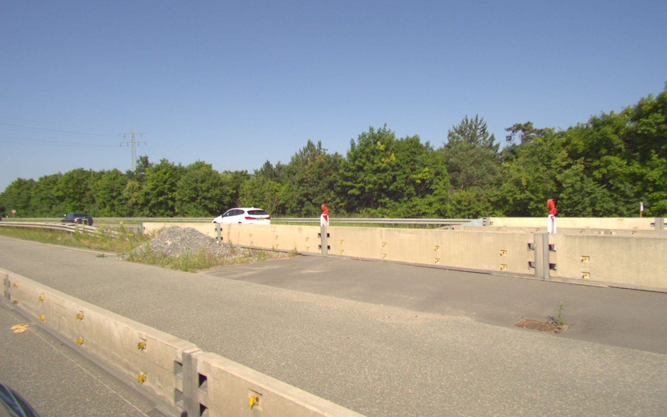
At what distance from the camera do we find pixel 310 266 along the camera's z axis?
32.6 feet

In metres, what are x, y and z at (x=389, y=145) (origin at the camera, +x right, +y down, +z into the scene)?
(4.80, -5.19, 33.79)

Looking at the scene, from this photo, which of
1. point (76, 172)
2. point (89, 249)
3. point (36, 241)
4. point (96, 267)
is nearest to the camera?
point (96, 267)

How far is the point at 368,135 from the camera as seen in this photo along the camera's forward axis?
1372 inches

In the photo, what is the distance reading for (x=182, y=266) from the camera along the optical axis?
10367 mm

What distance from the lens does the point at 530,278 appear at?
7.50 meters

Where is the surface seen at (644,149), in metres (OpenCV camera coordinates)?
(22.00, -4.04, 28.10)

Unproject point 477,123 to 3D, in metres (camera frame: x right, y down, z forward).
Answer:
(17.25, -9.83, 47.34)

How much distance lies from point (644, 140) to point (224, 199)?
39.7 metres

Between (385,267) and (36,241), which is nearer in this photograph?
(385,267)

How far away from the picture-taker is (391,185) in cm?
3305

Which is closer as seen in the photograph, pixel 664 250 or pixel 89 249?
pixel 664 250

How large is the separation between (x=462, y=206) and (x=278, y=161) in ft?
155

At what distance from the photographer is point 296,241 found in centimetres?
1244

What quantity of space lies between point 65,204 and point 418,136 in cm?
7540

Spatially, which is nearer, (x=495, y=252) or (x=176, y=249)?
(x=495, y=252)

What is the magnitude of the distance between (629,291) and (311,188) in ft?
108

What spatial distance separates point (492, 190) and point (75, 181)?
7719 centimetres

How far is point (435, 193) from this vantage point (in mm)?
31068

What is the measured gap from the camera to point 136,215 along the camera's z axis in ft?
194

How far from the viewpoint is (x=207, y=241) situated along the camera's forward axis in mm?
13107

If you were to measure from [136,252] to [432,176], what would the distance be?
75.5 feet

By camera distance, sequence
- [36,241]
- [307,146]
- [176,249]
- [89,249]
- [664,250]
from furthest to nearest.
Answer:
1. [307,146]
2. [36,241]
3. [89,249]
4. [176,249]
5. [664,250]
